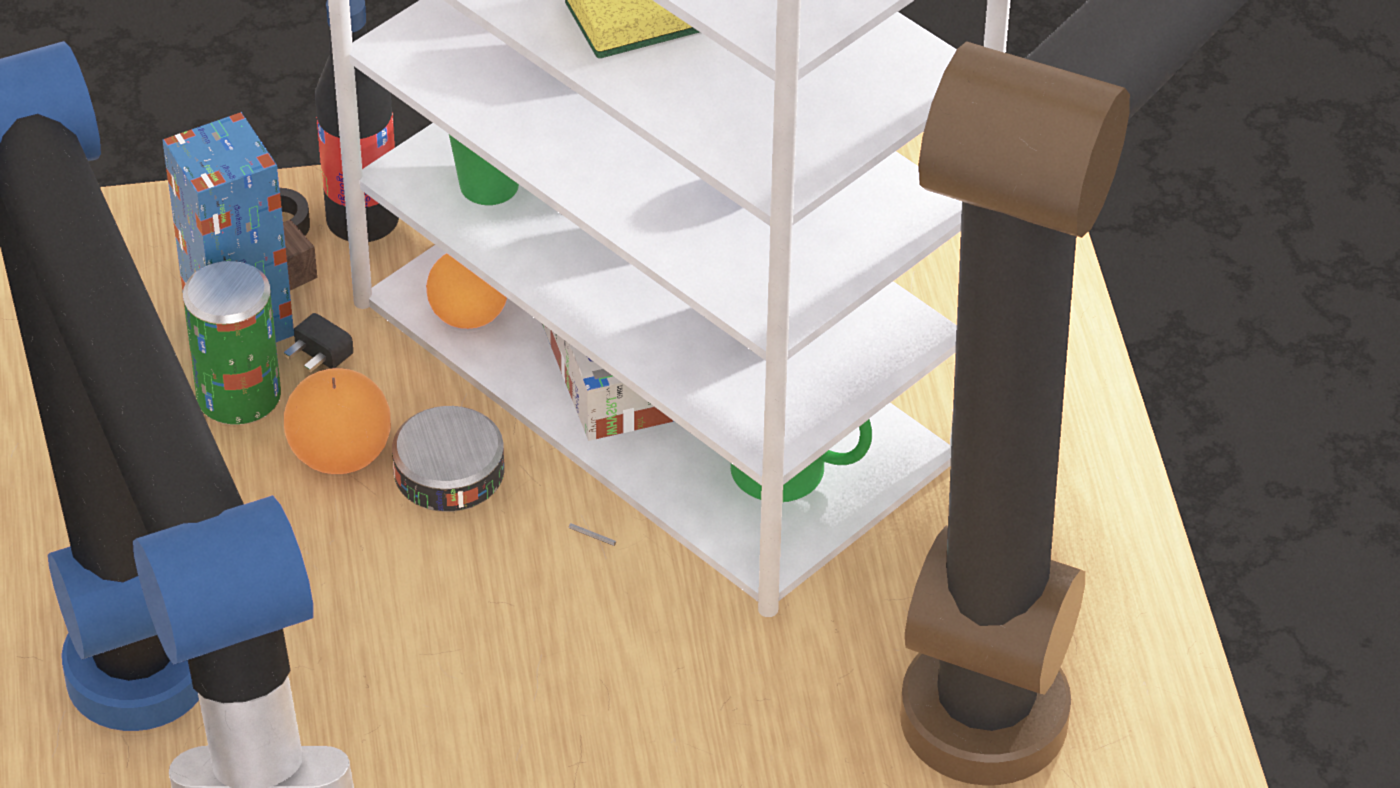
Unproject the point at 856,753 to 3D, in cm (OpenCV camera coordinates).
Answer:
(11.3, 25.9, 271.2)

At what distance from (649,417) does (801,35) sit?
0.539 metres

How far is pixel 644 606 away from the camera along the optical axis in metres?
2.803

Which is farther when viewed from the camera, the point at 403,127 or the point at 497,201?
the point at 403,127

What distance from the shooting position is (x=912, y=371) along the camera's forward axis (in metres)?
2.776

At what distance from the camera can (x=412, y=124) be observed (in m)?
4.469

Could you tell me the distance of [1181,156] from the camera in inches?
174.90

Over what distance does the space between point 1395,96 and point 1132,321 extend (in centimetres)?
51.2

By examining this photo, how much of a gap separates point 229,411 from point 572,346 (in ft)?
0.888

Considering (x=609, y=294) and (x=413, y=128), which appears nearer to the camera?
(x=609, y=294)

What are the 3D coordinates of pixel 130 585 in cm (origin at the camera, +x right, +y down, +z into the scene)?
(-39.9, 13.4, 264.0)

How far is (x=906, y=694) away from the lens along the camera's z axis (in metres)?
2.706

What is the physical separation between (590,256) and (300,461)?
0.909ft

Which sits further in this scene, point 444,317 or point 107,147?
point 107,147

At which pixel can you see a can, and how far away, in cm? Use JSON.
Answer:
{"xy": [448, 458], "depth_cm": 285.5}

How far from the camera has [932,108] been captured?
222.2 cm

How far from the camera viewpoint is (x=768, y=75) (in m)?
2.424

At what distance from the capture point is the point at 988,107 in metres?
2.215
